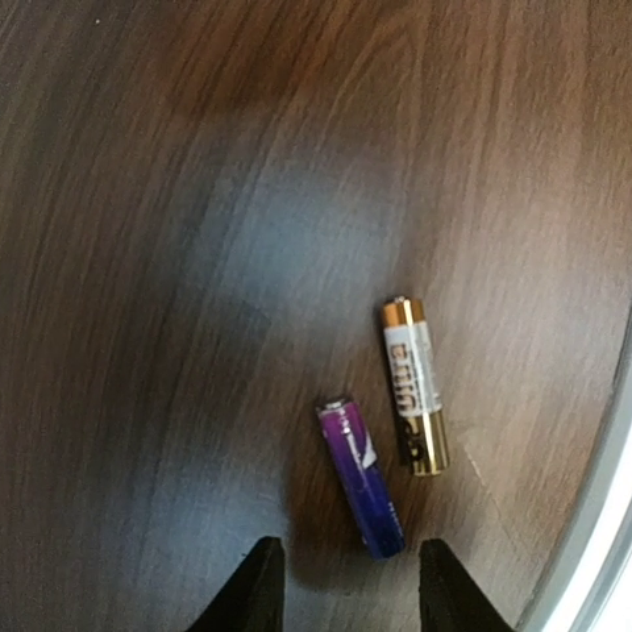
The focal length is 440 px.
Which thirds line could the gold battery @ [421, 437] reach without crossing the centre of the frame: right or left?
[1] left
[2] right
[2] right
If every pixel's y were replaced by height minus y, which side would the gold battery @ [421, 437] land on, left or right?
[1] right
[2] left
[1] right
